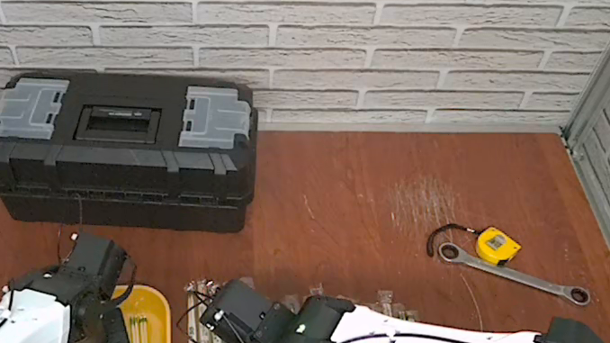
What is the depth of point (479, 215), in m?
1.110
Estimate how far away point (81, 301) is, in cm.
65.2
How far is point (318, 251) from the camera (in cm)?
106.5
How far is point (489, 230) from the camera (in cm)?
106.6
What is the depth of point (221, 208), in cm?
98.4
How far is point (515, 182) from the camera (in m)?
1.160
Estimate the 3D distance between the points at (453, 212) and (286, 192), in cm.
28.7
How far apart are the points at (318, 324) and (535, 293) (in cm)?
55.3
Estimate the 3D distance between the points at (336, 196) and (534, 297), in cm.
35.2
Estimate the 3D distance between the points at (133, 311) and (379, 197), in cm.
46.6
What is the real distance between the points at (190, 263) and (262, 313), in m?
0.390
